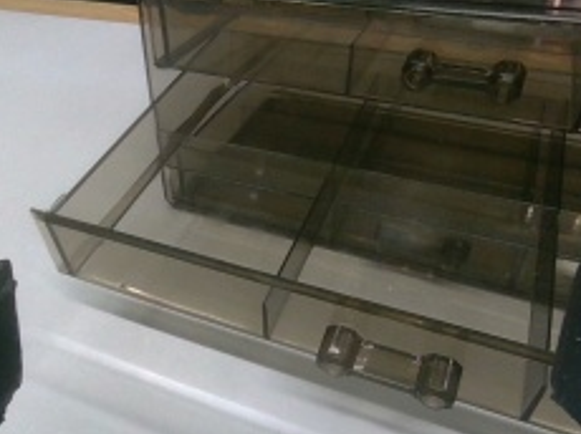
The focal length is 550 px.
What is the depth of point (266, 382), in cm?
19.0
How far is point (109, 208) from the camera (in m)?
0.197
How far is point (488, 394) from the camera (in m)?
0.138
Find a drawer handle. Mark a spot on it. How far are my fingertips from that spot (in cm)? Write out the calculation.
Where the fingertips would meet: at (272, 283), depth ≈ 11.2 cm
Drawer handle: at (425, 374), depth ≈ 13.5 cm
Ahead = object depth - fingertip depth = 13.5 - 11.2 = 2.3 cm
Right of the fingertips ≈ 3.9 cm
Down from the fingertips ≈ 2.4 cm
Straight-line distance = √(ahead² + right² + down²) = √(2.3² + 3.9² + 2.4²) = 5.1 cm
